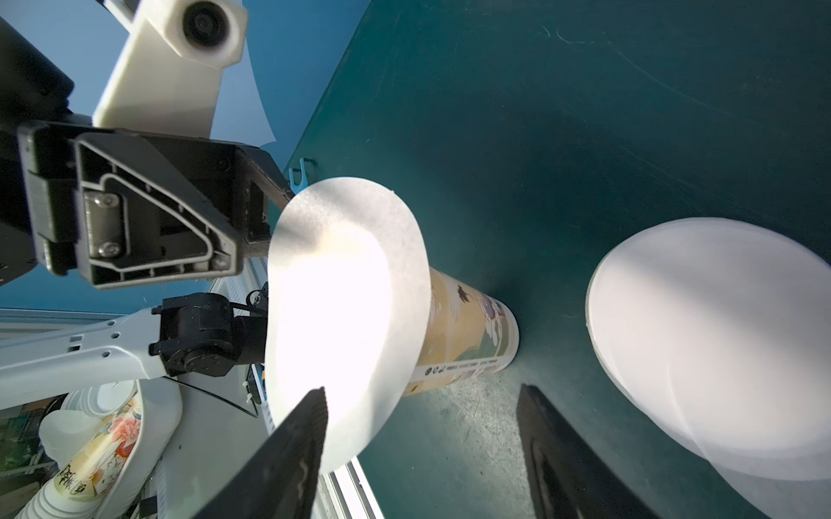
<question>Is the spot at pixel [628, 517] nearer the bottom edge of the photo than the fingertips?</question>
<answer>Yes.</answer>
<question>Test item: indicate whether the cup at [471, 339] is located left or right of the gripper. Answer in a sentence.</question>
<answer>The lateral correction needed for the cup at [471, 339] is to the right.</answer>
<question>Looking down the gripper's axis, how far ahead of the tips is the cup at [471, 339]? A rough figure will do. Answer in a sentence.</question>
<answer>Looking down the gripper's axis, the fingertips are behind the cup at [471, 339] by 3 inches.</answer>
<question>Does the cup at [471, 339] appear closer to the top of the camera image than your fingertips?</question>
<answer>Yes.</answer>
